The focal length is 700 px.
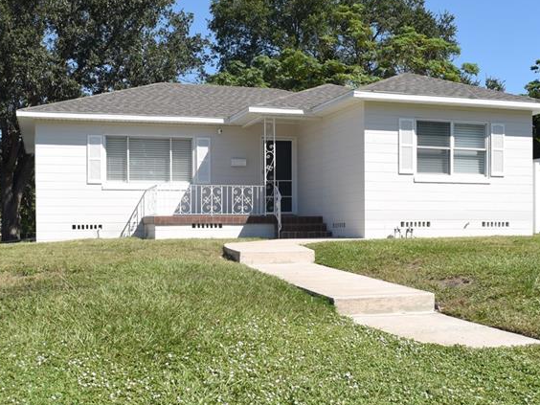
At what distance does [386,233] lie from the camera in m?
15.1

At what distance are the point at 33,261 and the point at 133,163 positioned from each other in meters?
7.53

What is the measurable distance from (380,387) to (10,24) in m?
24.0

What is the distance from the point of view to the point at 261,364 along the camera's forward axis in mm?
5016

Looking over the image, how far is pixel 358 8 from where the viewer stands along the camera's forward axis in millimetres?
40186

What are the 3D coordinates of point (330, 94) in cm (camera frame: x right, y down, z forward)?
(164, -289, 1885)

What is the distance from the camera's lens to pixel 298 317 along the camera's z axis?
6.67 meters

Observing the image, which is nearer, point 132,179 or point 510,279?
point 510,279

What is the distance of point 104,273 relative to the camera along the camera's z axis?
8.78 meters

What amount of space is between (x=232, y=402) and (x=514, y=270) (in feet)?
18.8

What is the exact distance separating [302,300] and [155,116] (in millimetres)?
10654

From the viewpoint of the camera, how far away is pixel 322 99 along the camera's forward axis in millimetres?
18333

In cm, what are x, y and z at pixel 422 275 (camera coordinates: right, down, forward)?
(206, 98, 926)

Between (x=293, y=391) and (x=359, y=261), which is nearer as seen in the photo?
(x=293, y=391)

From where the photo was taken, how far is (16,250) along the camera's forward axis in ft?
41.6

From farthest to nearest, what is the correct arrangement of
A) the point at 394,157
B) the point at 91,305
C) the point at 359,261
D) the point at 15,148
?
the point at 15,148, the point at 394,157, the point at 359,261, the point at 91,305

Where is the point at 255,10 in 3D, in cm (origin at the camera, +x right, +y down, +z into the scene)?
(-80, -1089, 4050)

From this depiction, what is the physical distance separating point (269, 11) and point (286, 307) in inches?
1413

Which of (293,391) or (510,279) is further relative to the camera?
(510,279)

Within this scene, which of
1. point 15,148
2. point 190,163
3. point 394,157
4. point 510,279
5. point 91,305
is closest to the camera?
point 91,305

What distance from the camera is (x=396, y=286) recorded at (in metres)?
8.39

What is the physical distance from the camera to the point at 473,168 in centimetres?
1601

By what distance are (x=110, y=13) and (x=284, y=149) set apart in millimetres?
13635
